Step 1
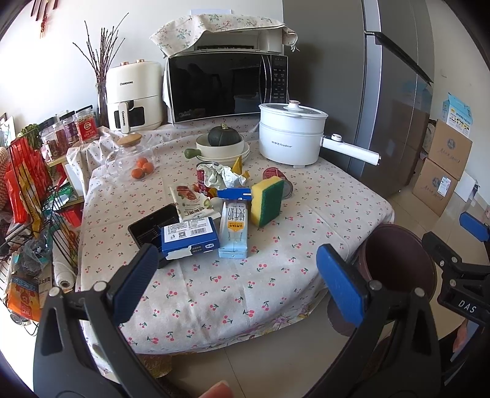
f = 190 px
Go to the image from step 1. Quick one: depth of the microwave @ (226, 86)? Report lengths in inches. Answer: 23.2 in.
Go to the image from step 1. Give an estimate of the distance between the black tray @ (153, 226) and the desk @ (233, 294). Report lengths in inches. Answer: 8.4 in.
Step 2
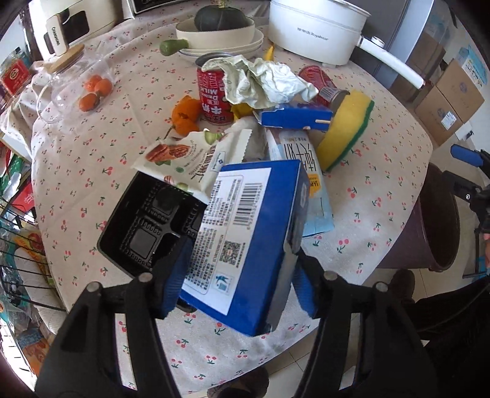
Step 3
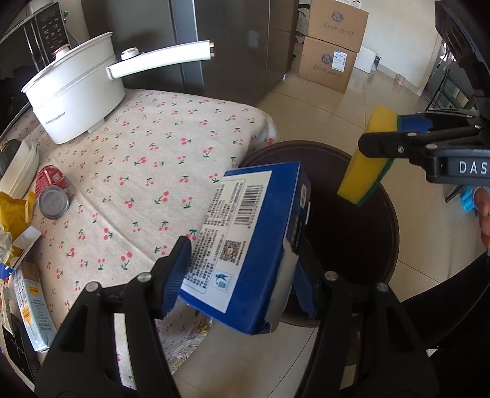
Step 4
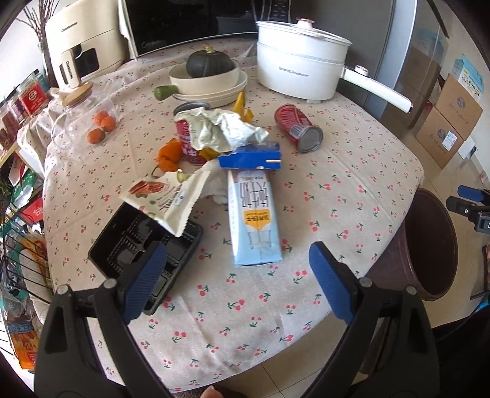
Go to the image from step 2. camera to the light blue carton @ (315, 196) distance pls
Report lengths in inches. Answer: 6.4 in.
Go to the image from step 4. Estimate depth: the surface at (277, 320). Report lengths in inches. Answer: 6.4 in.
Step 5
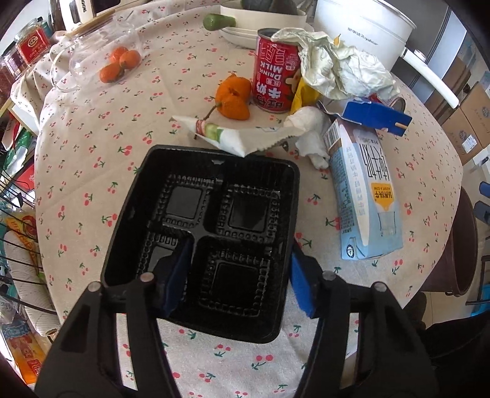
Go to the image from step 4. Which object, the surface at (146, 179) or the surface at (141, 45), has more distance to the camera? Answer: The surface at (141, 45).
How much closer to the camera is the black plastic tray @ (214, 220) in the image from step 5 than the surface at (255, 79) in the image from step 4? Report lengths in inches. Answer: 12.7 in.
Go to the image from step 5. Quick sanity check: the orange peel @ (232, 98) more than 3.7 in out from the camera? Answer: Yes.
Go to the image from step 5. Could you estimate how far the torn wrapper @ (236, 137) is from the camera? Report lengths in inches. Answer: 4.1 in.
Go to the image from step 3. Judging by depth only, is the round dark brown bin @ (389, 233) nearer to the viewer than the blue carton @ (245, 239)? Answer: No.
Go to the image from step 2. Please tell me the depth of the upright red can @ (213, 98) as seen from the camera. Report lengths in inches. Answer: 7.7 in.
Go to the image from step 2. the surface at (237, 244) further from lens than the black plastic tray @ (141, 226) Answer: No.
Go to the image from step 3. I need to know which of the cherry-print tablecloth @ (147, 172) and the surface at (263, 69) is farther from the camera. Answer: The surface at (263, 69).
